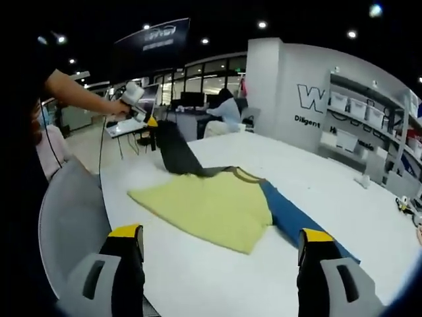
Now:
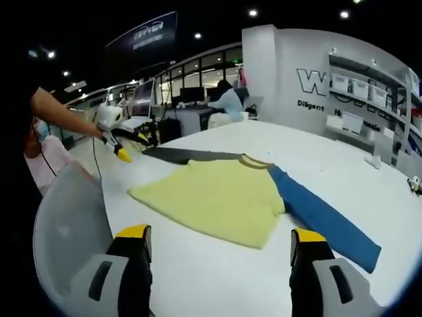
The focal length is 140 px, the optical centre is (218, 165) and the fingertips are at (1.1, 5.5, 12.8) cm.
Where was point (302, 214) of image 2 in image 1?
[288, 227]
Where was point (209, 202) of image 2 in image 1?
[204, 210]
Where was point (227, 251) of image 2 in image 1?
[218, 254]
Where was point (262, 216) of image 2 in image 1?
[251, 226]
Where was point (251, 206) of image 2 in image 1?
[242, 216]
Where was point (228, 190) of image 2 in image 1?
[222, 200]
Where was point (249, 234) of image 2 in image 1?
[239, 240]
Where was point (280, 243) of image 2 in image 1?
[267, 250]
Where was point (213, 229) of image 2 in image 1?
[205, 233]
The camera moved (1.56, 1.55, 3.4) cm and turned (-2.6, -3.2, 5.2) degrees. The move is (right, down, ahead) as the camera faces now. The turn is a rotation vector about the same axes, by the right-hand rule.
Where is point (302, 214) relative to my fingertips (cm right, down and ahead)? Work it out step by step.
Match in image 1: (288, 227)
Lens distortion: too large to triangulate
Depth ≈ 25.3 cm
Right of the camera ≈ 18.5 cm
Down from the camera ≈ 10.9 cm
From the fingertips = (right, down, depth) - fingertips = (18.5, 10.9, 25.3) - (1.1, 5.5, 12.8) = (17.4, 5.4, 12.5) cm
If I closed now, would that point be between the fingertips? no
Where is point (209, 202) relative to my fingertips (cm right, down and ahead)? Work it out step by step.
Match in image 1: (204, 210)
Lens distortion: small
With the camera's turn undone = (204, 210) rotated by (2.6, 3.2, -5.2) degrees = (216, 204)
Shift in x = 216 - 209 = 7 px, too small to triangulate
Depth ≈ 31.7 cm
Right of the camera ≈ -2.2 cm
Down from the camera ≈ 8.6 cm
From the fingertips = (right, down, depth) - fingertips = (-2.2, 8.6, 31.7) - (1.1, 5.5, 12.8) = (-3.3, 3.1, 18.9) cm
If I closed now, would that point be between the fingertips? no
